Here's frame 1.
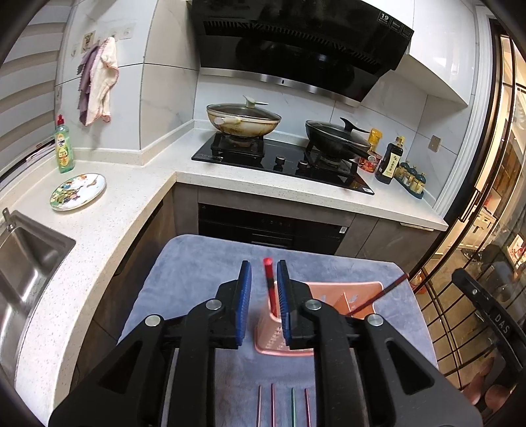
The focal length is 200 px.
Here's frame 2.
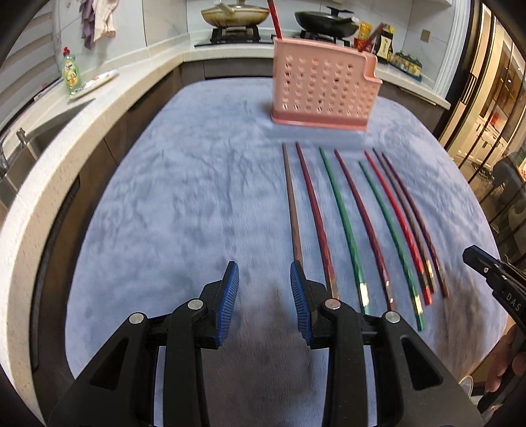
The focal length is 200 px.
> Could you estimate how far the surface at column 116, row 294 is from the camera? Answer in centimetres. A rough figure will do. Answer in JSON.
{"result_cm": 15}
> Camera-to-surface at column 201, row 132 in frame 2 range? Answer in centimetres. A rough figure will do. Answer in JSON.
{"result_cm": 29}
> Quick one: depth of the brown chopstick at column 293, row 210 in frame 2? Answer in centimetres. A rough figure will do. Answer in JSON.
{"result_cm": 21}
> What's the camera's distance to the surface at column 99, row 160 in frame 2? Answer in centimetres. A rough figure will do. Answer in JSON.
{"result_cm": 26}
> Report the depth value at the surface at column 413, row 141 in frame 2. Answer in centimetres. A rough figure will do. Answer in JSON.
{"result_cm": 33}
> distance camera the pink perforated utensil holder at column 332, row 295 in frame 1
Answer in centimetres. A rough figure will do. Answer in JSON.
{"result_cm": 28}
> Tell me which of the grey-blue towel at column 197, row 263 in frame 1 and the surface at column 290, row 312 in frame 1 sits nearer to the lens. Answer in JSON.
{"result": "surface at column 290, row 312 in frame 1"}
